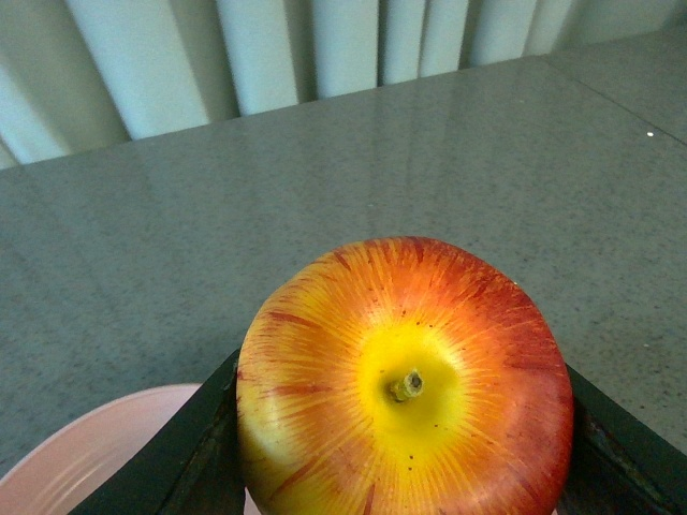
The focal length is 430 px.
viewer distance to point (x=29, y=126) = 42.8 centimeters
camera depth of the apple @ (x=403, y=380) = 7.5 centimeters
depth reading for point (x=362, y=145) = 47.3 centimeters
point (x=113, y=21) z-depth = 38.9 centimeters
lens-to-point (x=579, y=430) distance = 7.4 centimeters
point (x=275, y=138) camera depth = 48.5 centimeters
